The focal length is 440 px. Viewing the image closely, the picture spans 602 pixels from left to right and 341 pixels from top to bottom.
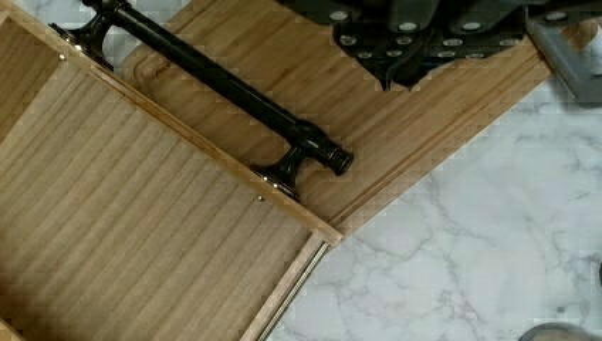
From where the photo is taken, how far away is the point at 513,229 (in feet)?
1.388

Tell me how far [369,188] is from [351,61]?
0.426ft

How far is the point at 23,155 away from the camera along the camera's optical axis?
459 millimetres

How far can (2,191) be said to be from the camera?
456mm

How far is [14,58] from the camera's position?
16.53 inches

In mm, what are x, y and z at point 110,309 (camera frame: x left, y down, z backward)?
(194, 140, -432)

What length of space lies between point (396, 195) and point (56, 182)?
1.135 feet

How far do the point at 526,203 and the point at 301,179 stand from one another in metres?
0.218

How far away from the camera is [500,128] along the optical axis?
43.5 centimetres

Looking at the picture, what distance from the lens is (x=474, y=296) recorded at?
420 millimetres

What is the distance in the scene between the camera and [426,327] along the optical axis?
0.421m

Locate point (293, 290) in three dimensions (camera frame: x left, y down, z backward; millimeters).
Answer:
(12, 100, -351)

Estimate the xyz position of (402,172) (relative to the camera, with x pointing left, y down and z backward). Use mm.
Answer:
(-92, 6, -425)

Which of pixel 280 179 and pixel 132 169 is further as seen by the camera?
pixel 132 169

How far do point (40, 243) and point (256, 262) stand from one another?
22.3cm

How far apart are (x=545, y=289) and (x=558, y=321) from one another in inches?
1.23

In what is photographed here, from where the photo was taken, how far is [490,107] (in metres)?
0.422

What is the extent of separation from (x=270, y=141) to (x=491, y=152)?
0.220 m

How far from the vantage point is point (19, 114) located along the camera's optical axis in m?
0.460
